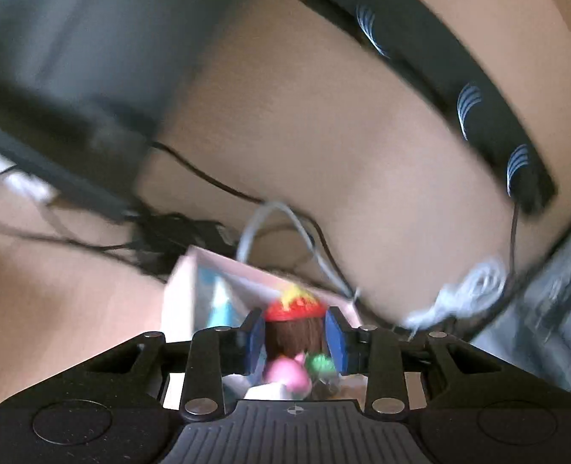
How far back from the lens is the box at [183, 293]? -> 0.240 m
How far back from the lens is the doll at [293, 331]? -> 0.269 m
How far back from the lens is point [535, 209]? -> 0.404 m
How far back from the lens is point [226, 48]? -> 0.275 m
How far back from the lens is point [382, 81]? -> 0.310 m
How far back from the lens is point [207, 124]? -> 0.315 m
